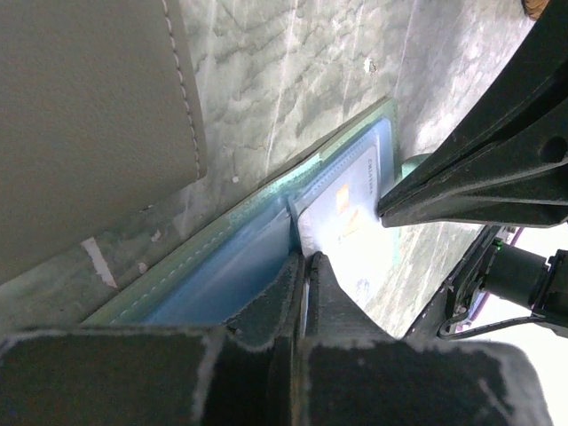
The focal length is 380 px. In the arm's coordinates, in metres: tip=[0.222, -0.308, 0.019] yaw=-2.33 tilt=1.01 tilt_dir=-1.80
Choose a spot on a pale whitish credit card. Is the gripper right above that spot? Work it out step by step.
Pale whitish credit card: pixel (343, 231)
Where the gripper would land: (293, 252)
Offset right in the image ≈ 0.019 m
Offset up in the image ≈ 0.004 m
Image right, in the arm's axes = (cos(yaw), sin(yaw)) = (cos(-2.33), sin(-2.33)) = (-0.688, -0.725)
Image up, in the arm's axes = (-sin(yaw), cos(yaw)) = (0.725, -0.688)
Move = offset right · image right + offset up · image up = 0.019 · (-0.688, -0.725) + 0.004 · (0.725, -0.688) = (-0.010, -0.017) m
Target = tip + move = (0.222, -0.308) + (-0.010, -0.017) = (0.212, -0.325) m
Length of the move = √((-0.010)² + (-0.017)²) = 0.01972 m
Lined up (within 0.02 m)? 0.01972 < 0.02, so yes
